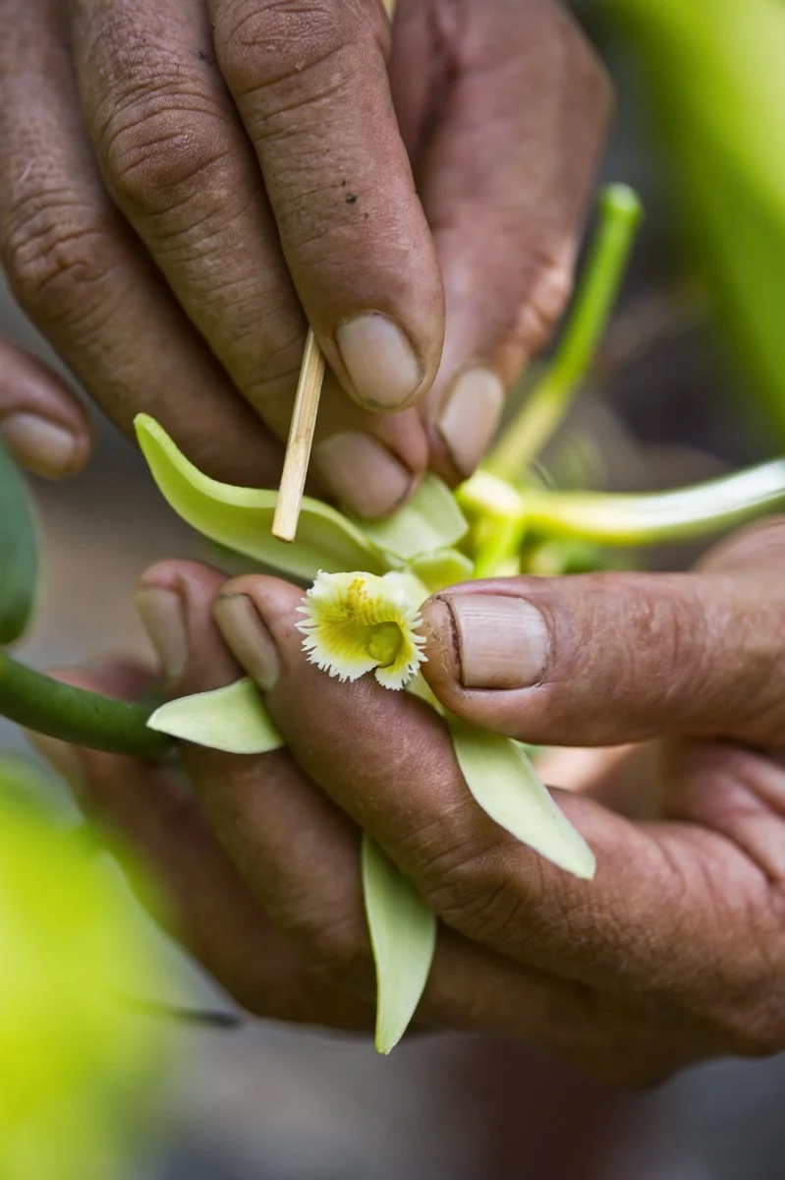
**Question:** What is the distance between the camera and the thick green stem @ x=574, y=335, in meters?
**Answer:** Maybe 0.272 m.

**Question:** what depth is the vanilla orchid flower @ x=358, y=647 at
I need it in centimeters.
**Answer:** The camera is 20.4 cm from the vanilla orchid flower @ x=358, y=647.

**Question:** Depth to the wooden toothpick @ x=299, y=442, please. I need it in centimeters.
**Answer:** The camera is 20.9 cm from the wooden toothpick @ x=299, y=442.

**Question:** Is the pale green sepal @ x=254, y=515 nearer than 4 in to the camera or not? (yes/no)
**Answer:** No.

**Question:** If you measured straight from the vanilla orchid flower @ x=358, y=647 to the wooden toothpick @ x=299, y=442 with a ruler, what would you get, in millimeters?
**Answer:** Looks like 26 mm.

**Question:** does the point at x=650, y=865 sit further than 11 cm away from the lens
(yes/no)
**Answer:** Yes.

